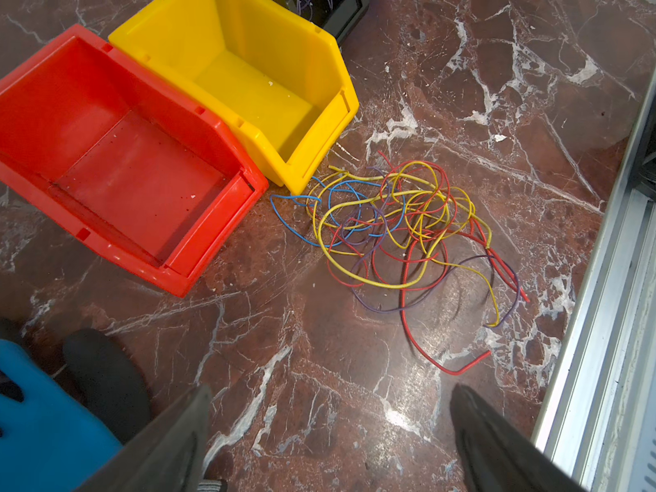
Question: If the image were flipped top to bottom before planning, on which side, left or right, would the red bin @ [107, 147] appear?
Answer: left

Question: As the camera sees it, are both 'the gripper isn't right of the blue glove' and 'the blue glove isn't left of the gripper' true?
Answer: no

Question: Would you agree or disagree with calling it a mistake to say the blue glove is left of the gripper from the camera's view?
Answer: disagree

